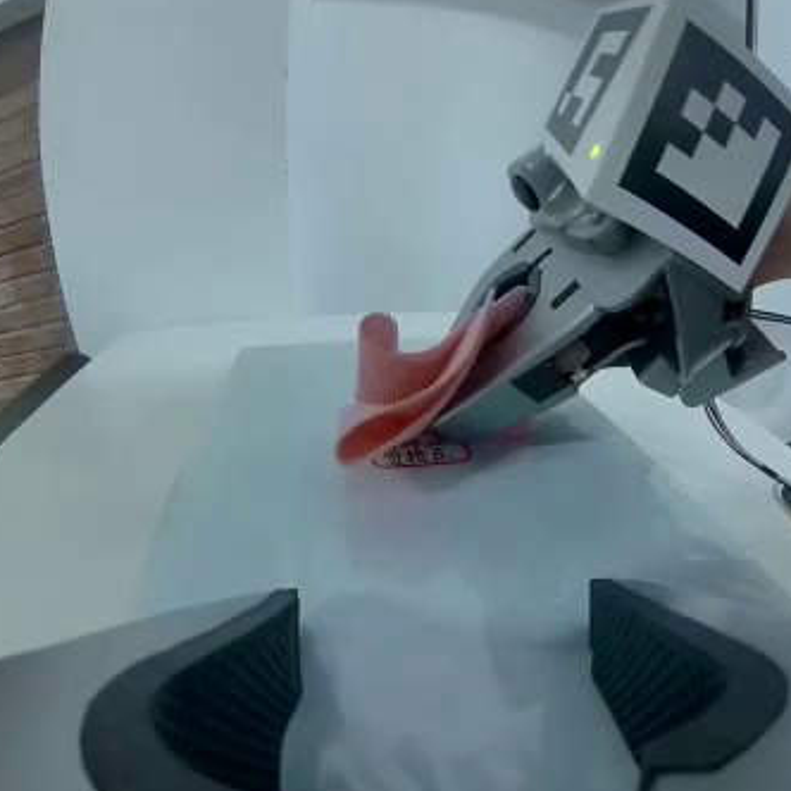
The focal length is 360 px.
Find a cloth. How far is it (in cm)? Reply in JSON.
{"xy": [406, 391], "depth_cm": 14.5}
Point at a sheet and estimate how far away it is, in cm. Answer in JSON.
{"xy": [420, 606], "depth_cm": 12.1}
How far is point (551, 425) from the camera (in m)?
0.215
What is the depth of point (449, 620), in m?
0.108
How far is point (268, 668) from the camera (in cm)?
6.3
